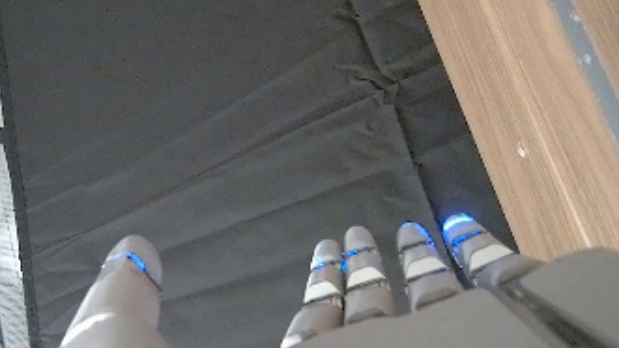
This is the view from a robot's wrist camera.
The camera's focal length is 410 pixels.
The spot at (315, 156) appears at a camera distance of 665 millimetres.
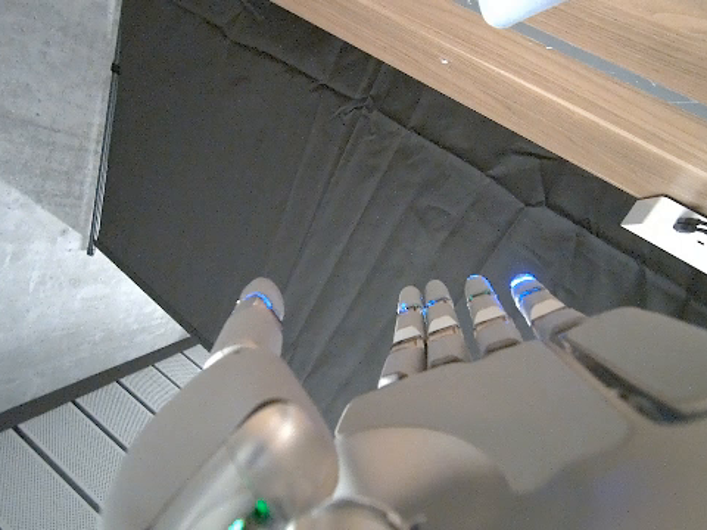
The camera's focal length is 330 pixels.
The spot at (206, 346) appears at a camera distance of 1004 millimetres.
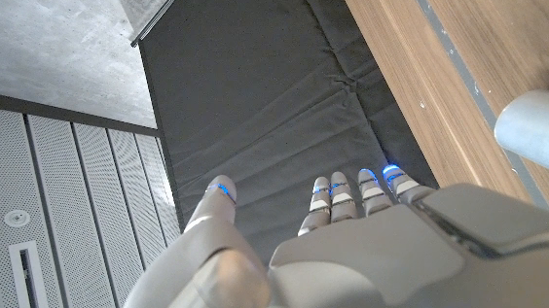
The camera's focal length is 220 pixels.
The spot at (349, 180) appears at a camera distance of 610 millimetres.
